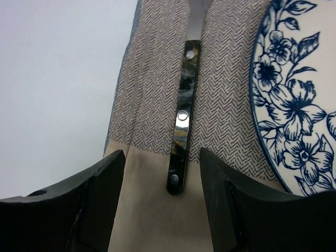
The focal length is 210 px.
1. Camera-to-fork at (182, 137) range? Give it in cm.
15 cm
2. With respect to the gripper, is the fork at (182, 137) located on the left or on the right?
Right
